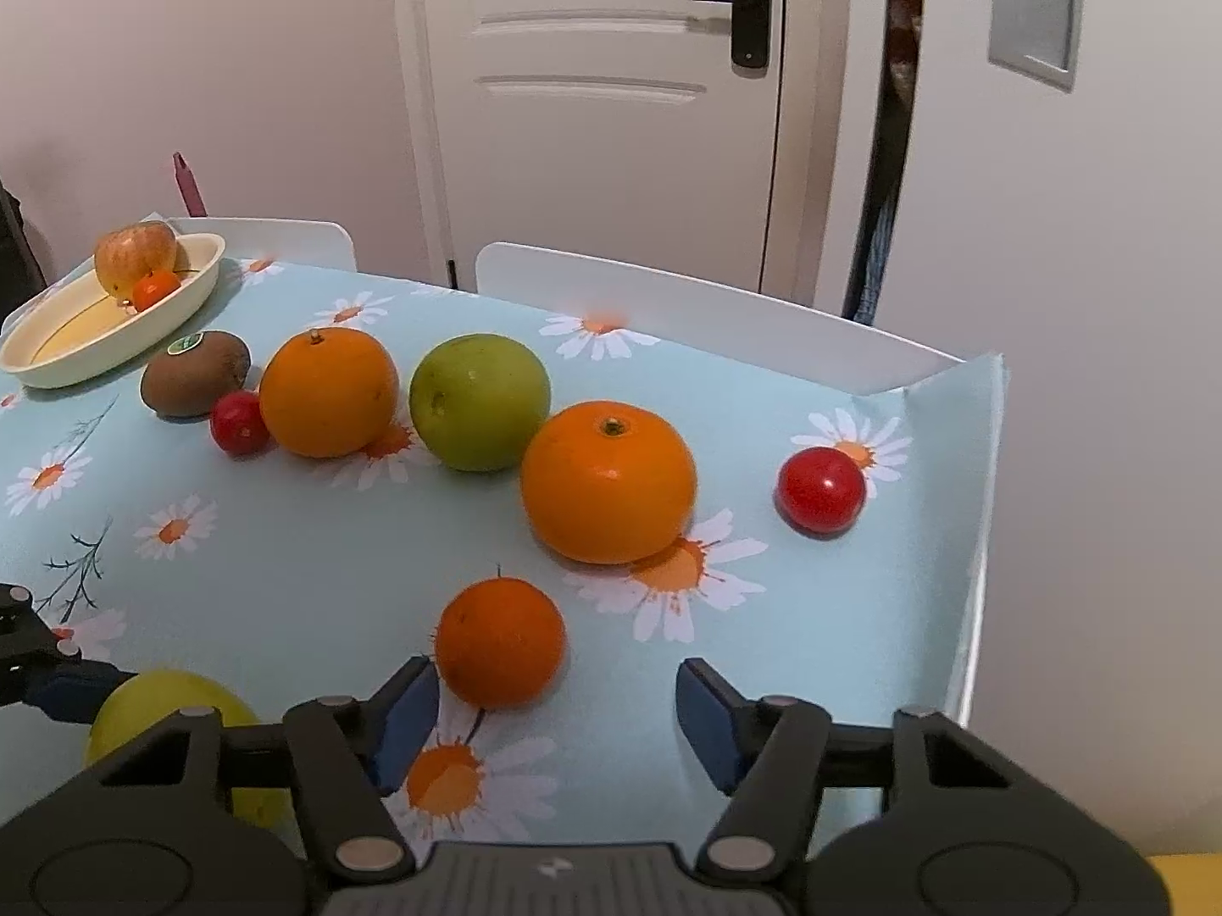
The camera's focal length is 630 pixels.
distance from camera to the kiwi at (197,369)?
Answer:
0.272 m
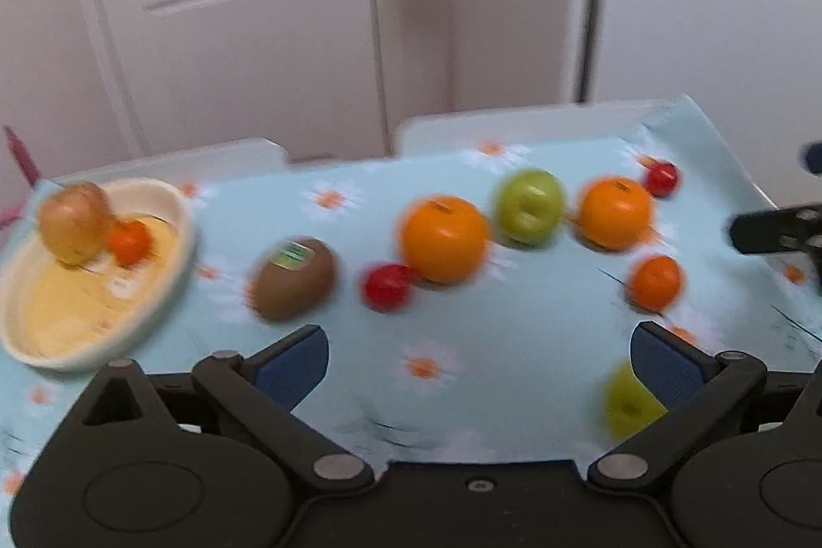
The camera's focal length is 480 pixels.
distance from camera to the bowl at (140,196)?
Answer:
0.352 m
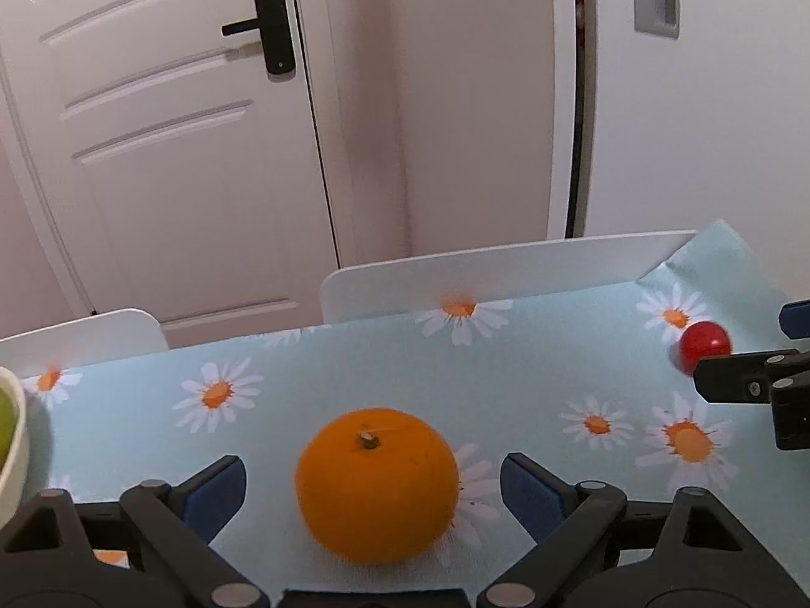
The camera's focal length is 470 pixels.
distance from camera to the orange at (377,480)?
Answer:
0.150 m
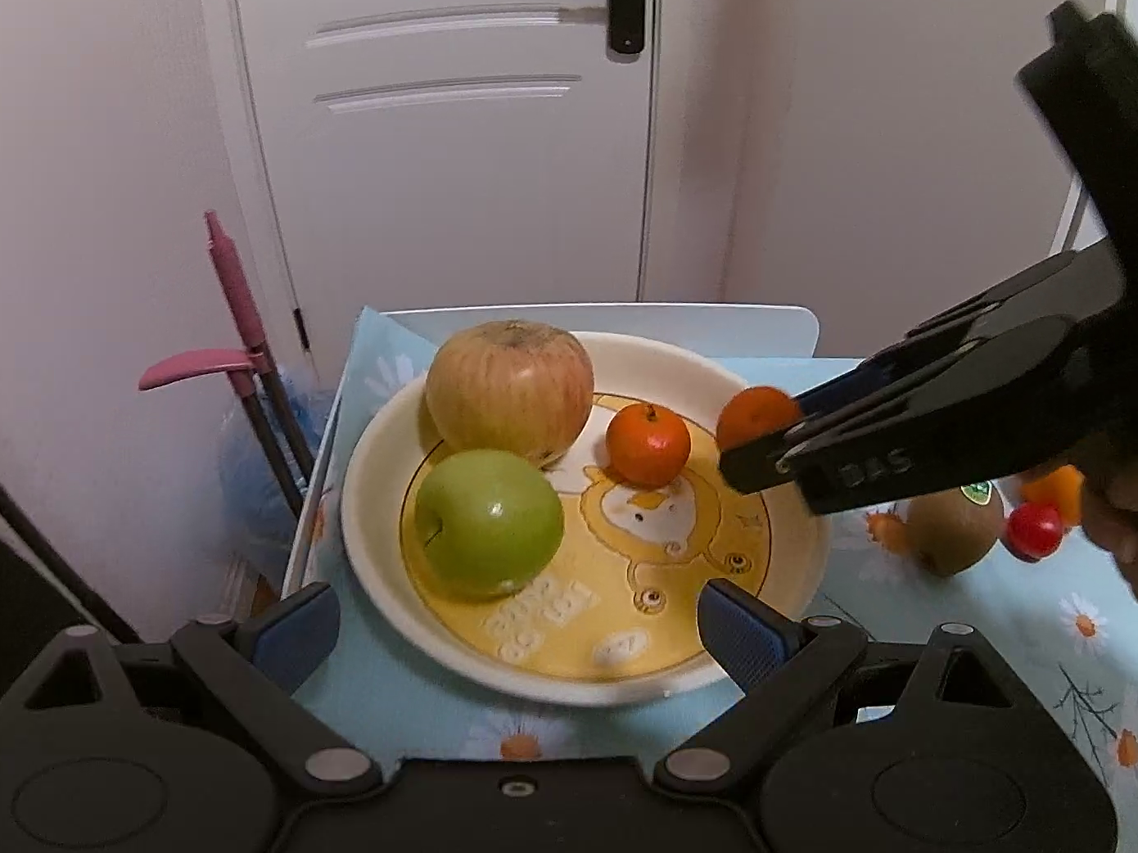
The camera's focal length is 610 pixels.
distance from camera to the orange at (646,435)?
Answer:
0.265 m
